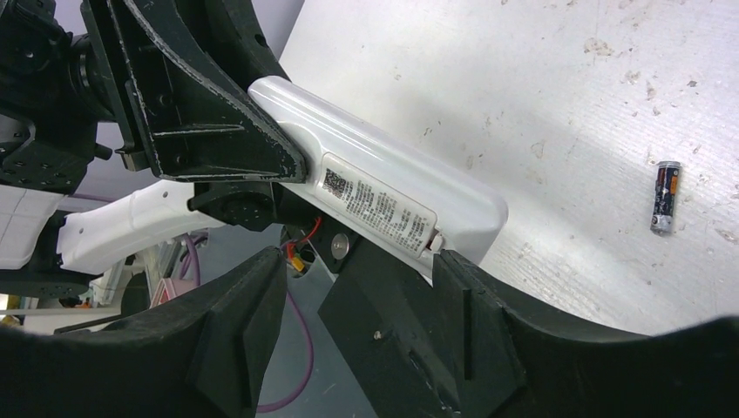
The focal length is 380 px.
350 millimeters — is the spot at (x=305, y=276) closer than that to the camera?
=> nope
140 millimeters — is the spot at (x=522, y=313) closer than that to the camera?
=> yep
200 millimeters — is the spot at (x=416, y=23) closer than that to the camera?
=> nope
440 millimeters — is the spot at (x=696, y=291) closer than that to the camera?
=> yep
